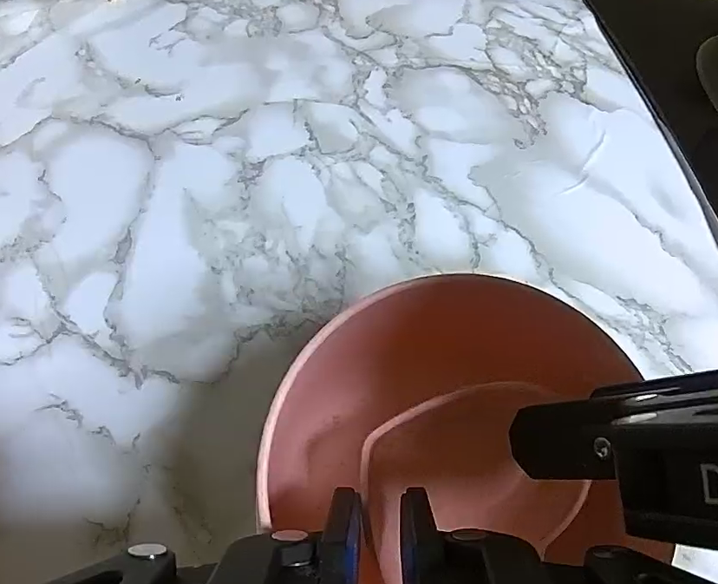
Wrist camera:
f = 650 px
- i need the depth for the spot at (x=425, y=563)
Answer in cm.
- Looks like 10.0 cm.
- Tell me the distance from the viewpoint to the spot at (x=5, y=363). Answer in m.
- I'd say 0.254 m.
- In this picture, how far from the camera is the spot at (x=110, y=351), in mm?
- 263 mm.
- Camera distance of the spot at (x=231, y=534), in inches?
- About 9.0 in.
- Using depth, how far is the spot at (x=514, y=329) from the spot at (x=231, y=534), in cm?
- Straight line: 13.1 cm.
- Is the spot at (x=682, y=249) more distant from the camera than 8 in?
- Yep
